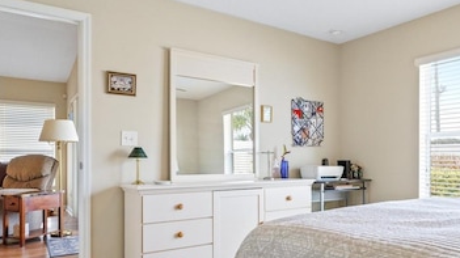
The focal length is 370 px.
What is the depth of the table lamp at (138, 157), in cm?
307.0
